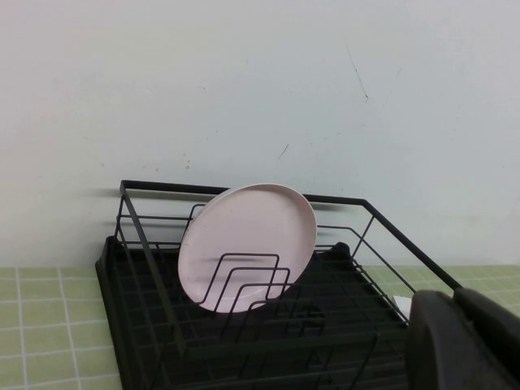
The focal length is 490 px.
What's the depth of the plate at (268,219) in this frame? 62 cm
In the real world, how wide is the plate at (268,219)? 19 cm
